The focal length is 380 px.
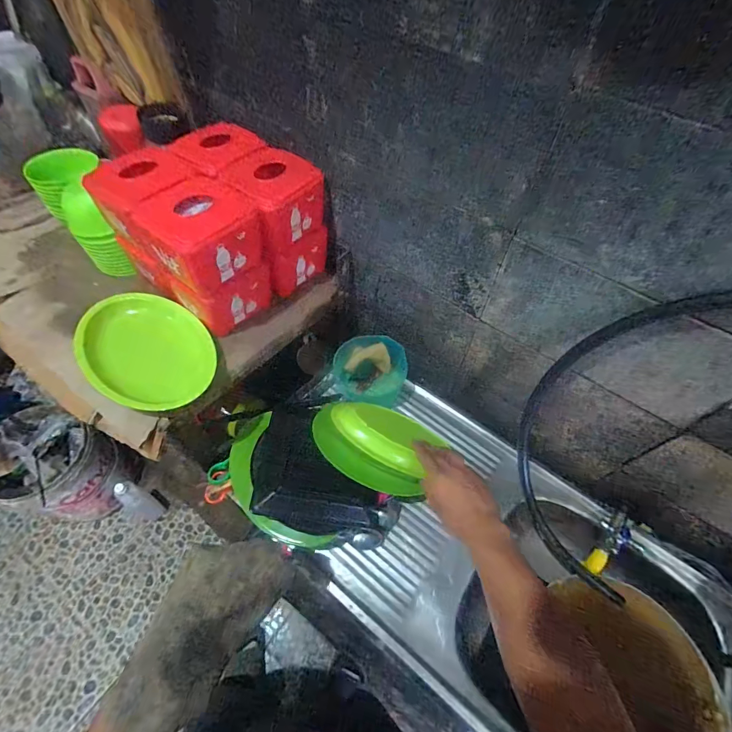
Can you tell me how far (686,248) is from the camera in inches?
14.33

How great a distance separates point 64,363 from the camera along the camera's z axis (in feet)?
1.879

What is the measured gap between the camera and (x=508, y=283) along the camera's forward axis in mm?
513

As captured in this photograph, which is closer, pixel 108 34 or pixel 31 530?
pixel 108 34

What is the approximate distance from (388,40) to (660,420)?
0.566m

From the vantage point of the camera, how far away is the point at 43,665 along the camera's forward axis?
1.115 m

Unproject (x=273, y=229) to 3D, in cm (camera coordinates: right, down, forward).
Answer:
(-13.7, -20.1, 57.1)

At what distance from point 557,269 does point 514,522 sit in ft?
1.668

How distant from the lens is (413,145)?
18.94 inches

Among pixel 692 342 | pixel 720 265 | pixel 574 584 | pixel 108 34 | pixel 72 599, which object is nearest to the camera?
pixel 720 265

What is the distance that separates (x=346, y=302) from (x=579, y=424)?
0.458 metres

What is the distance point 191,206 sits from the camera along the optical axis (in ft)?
1.693

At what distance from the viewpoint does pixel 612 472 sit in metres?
0.620

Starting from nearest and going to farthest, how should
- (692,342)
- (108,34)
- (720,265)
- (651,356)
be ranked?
(720,265) → (692,342) → (651,356) → (108,34)

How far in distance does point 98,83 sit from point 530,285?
0.862 m

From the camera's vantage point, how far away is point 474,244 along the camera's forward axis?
0.508 m

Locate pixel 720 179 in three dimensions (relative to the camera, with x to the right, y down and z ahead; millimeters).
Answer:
(306, -160, 330)

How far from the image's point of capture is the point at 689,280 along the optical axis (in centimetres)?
37.3

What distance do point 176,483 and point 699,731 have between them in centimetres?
143.4

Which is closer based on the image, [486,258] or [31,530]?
[486,258]

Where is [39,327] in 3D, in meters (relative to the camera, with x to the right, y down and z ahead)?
(-0.503, -0.058, 0.591)

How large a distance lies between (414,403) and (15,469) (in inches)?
47.36

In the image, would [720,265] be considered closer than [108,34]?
Yes
